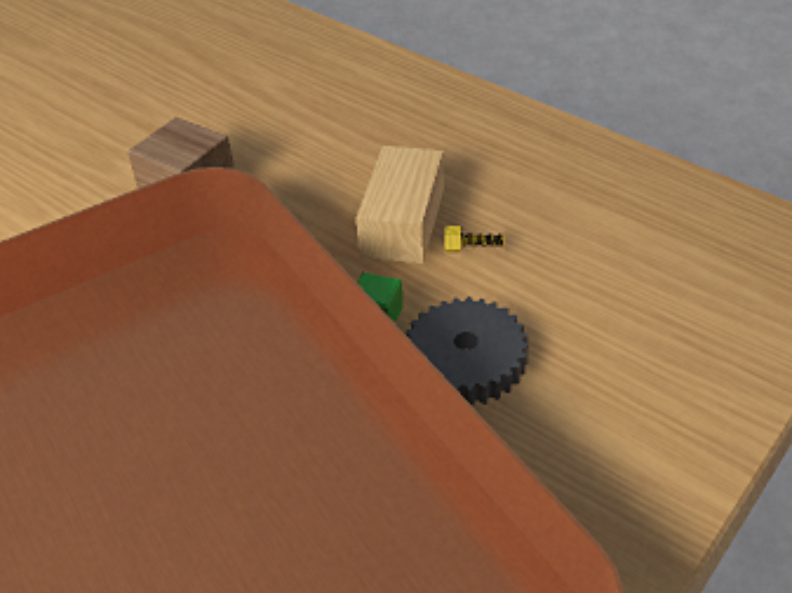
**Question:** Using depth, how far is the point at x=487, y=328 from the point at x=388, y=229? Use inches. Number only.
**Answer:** 3.0

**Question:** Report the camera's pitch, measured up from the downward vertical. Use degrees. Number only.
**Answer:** 46

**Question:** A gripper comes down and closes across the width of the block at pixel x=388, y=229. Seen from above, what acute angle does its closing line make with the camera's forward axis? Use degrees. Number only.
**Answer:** 78

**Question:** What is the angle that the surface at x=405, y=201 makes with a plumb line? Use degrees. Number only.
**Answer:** 90

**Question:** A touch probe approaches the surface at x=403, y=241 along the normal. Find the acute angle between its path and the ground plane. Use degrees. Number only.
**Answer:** 0

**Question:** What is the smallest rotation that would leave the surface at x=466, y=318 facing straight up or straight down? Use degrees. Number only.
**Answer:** 0

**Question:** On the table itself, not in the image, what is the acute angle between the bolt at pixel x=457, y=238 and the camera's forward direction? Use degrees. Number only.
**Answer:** 82

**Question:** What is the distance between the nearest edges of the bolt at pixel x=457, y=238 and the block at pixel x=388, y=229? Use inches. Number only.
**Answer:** 0.3

